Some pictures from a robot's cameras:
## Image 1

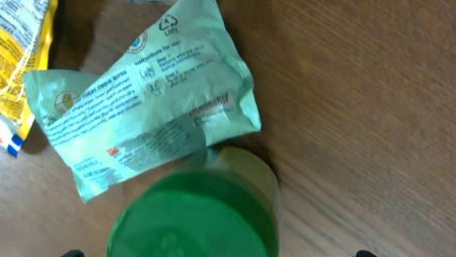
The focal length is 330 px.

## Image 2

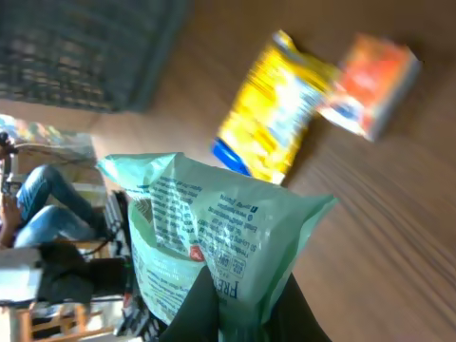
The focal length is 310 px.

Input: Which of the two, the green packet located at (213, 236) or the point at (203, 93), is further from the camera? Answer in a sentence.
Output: The point at (203, 93) is more distant.
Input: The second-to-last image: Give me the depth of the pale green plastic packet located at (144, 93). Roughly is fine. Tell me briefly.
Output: 6 inches from the camera.
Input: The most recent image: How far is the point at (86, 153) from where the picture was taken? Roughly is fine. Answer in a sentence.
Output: That's 98 inches.
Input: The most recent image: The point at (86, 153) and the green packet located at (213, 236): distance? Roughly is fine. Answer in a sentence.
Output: It's about 105 inches.
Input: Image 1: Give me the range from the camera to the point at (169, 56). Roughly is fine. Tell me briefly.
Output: Approximately 6 inches.
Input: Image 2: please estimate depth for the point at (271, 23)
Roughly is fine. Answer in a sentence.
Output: Its depth is about 15 inches.
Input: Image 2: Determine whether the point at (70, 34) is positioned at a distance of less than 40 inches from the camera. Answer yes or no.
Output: Yes.
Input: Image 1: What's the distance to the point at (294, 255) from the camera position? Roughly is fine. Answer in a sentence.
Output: I'd say 8 inches.
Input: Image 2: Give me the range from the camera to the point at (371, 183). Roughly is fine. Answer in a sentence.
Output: Its depth is about 10 inches.
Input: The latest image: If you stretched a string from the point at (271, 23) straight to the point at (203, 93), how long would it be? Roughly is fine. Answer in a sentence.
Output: The distance is about 6 inches.
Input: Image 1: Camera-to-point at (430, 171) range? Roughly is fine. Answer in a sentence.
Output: It's about 7 inches away.
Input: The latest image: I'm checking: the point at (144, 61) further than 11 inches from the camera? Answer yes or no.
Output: Yes.
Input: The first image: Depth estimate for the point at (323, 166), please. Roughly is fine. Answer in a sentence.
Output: The point at (323, 166) sits about 7 inches away.
